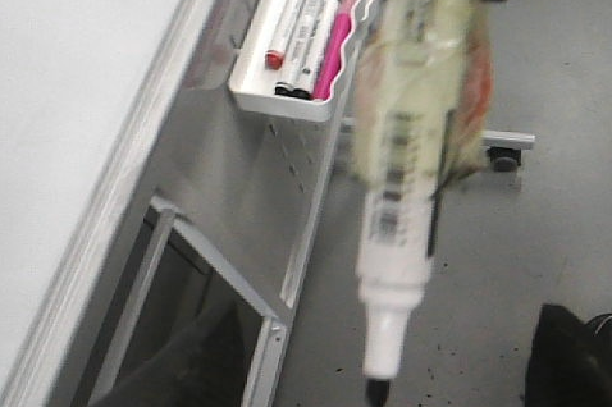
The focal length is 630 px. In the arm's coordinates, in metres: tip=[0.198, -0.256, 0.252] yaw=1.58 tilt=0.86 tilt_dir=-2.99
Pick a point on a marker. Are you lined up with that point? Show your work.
Marker: pixel (400, 205)
Going straight down, the gripper lands at: (387, 350)
Offset right in the picture ≈ 0.004 m
Offset up in the picture ≈ 0.024 m
Picture right, in the arm's axes = (cos(yaw), sin(yaw)) = (cos(1.58), sin(1.58)) = (-0.009, 1.000)
Picture up, in the arm's axes = (-sin(yaw), cos(yaw)) = (-1.000, -0.009)
Move = offset right · picture right + offset up · picture up = 0.004 · (-0.009, 1.000) + 0.024 · (-1.000, -0.009) = (-0.024, 0.004) m
Target = tip + move = (0.198, -0.256) + (-0.024, 0.004) = (0.174, -0.252) m
Distance to move = √((-0.024)² + 0.004²) = 0.024 m
Lined up (within 0.02 m)? 0.024 ≥ 0.02, so no
